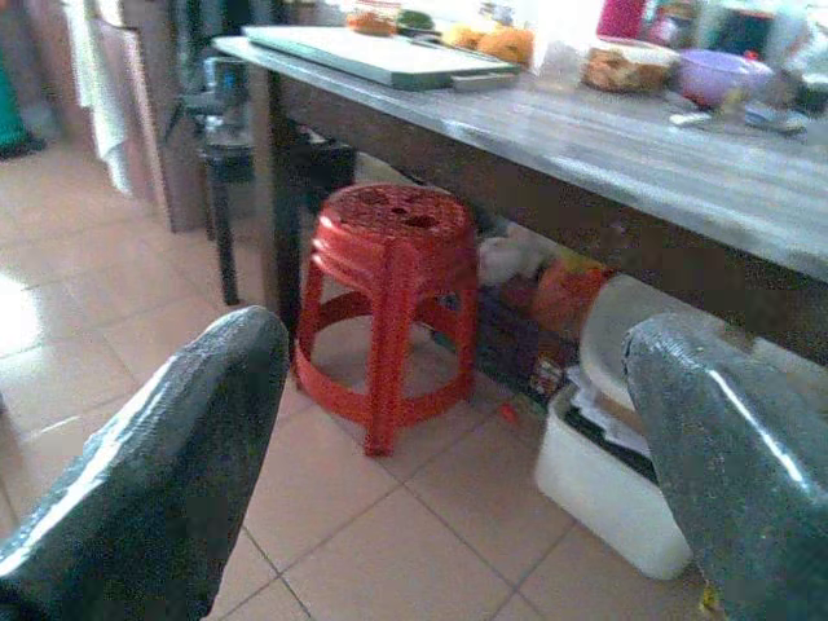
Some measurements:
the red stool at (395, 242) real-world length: 21 inches
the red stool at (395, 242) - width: 14 inches
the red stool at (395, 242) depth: 34 inches
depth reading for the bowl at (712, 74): 31 inches
